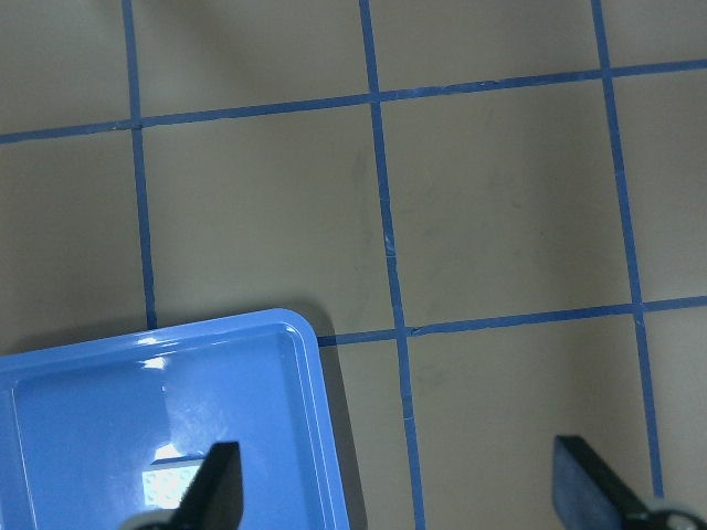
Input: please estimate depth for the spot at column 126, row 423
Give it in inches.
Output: 20.1 in.
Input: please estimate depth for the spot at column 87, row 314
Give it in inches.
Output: 20.3 in.
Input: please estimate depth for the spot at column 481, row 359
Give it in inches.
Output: 20.2 in.
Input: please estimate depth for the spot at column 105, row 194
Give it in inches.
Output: 20.5 in.
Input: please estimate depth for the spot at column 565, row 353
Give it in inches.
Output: 20.2 in.
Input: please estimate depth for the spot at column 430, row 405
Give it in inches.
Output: 20.2 in.
